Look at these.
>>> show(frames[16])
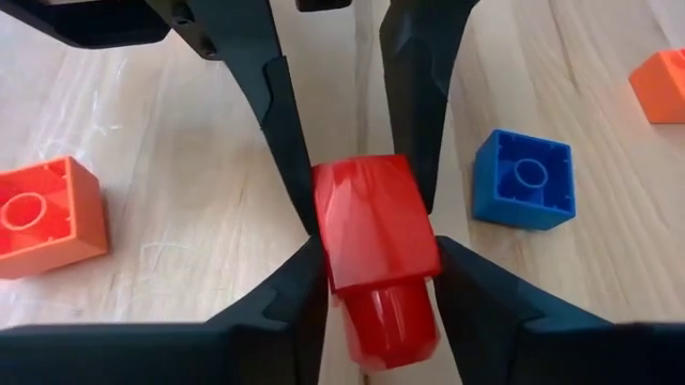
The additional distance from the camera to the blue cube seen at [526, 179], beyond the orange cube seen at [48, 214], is 2.7 cm.
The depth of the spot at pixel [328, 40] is 18.1 cm.
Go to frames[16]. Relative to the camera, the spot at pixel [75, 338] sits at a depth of 3.5 cm.
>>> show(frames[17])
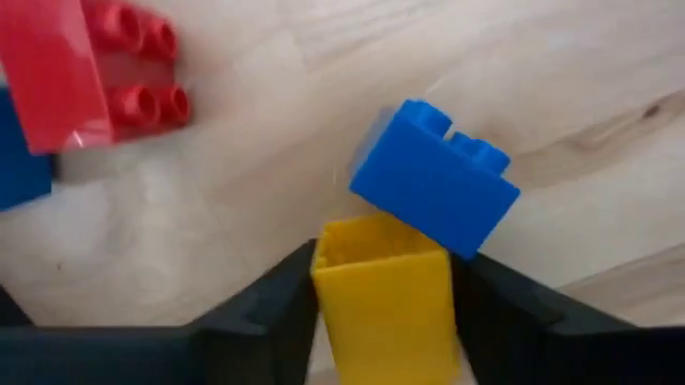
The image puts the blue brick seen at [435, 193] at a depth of 7.2 cm.
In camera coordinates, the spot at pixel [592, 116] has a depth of 9.7 cm.
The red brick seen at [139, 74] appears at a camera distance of 8.0 cm.
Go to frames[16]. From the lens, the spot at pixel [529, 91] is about 17.9 cm away.
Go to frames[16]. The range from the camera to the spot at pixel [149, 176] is 14.2 cm.
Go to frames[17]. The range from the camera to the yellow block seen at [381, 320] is 8.1 cm.
